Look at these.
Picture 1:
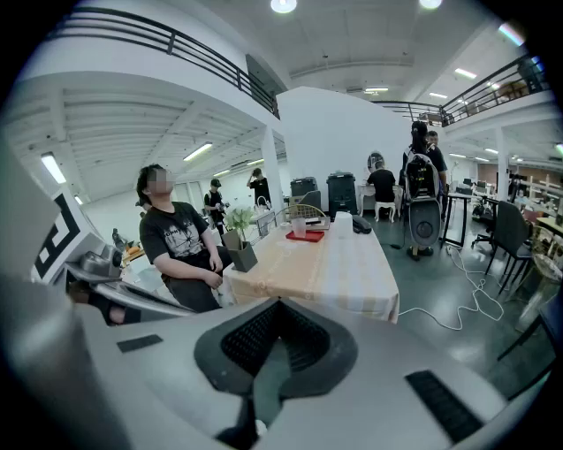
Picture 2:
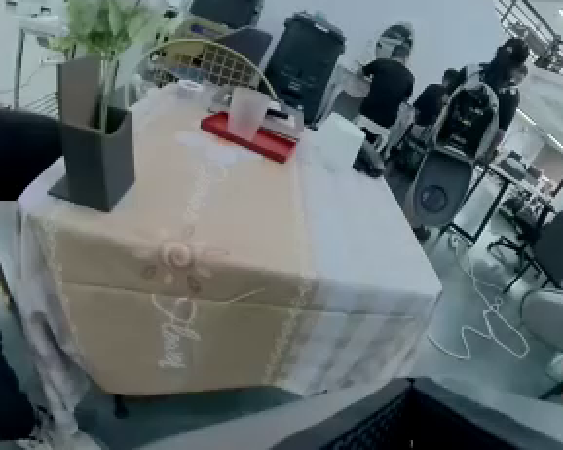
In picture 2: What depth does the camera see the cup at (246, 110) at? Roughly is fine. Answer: 0.6 m
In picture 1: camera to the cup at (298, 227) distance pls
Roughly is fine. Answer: 0.7 m
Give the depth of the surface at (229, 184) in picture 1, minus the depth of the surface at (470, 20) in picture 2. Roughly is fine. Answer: 2.3 m
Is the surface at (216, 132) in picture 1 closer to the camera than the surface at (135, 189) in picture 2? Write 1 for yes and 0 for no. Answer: 0
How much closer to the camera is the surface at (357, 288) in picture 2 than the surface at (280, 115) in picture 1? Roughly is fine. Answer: 2.7 m
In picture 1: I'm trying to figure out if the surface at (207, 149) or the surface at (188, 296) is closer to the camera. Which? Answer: The surface at (188, 296)
